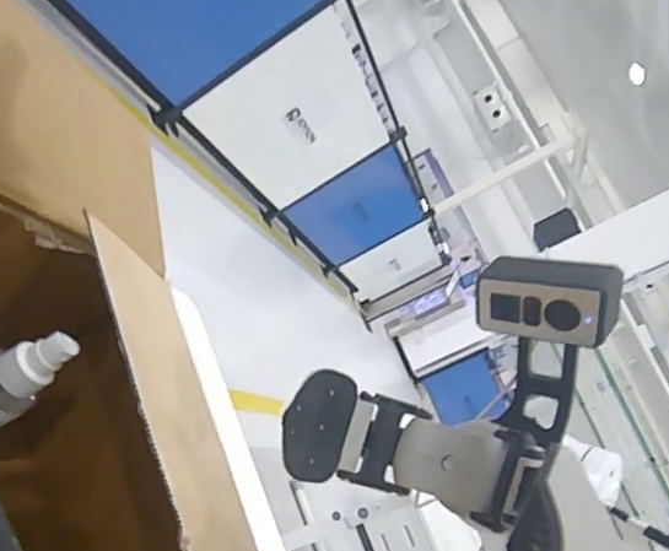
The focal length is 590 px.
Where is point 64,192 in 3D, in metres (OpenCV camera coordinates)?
(-0.151, -0.049, 0.332)

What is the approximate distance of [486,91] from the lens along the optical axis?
6.201m

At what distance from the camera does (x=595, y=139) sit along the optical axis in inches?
236.62

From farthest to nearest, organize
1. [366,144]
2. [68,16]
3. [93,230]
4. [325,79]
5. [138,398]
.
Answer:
1. [366,144]
2. [325,79]
3. [68,16]
4. [93,230]
5. [138,398]

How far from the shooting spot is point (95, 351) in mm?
399

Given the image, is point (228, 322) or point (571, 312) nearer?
point (571, 312)

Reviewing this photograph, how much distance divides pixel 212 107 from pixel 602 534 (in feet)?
11.351

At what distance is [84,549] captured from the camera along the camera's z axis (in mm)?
364

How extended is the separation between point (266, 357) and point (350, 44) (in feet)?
5.473

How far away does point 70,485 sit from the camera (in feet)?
1.252

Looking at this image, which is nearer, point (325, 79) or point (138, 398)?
point (138, 398)

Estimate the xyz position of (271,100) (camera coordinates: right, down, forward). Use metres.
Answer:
(-0.352, -0.941, 3.492)

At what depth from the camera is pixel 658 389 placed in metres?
6.302

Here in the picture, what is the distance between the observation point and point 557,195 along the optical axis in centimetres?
637.9

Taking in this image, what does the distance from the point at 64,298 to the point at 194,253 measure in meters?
2.585

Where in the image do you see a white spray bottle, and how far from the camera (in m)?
(21, 369), 0.291 m

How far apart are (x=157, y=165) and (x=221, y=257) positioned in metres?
0.567

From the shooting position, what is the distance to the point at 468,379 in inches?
253.60
